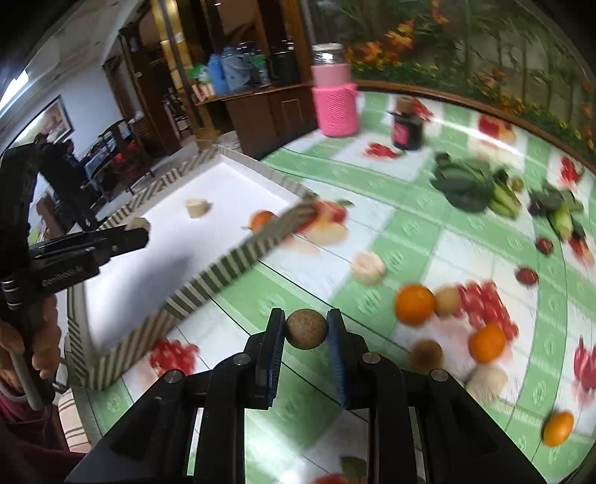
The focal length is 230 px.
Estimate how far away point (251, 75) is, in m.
1.111
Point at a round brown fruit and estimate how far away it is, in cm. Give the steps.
Pixel: (305, 325)
Edge pixels: (306, 308), (306, 349)
Apparent size = 349 - 308 = 41 px
Physical size ≈ 2.2 cm
Depth = focal length · physical size / apparent size = 230 · 2.2 / 41 = 12.3 cm
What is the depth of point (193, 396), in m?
0.062
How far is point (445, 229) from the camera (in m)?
0.212
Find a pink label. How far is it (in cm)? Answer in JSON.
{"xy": [400, 131], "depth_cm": 31.2}
